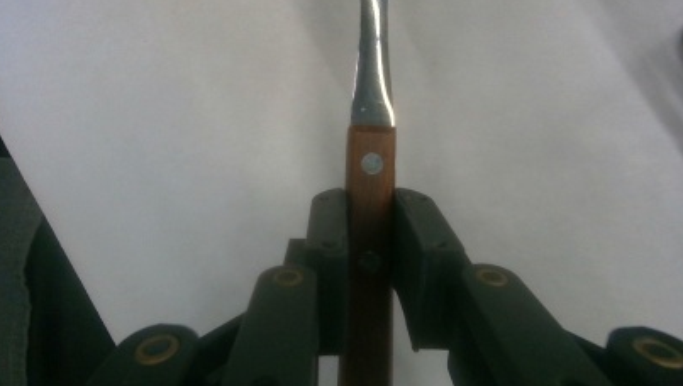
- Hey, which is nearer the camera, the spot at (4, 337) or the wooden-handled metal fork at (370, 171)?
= wooden-handled metal fork at (370, 171)
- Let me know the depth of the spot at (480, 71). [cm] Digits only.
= 14.3
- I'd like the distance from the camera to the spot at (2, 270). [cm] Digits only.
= 13.6
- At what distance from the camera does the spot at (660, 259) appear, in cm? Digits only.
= 14.0
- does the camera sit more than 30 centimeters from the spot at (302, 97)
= No.
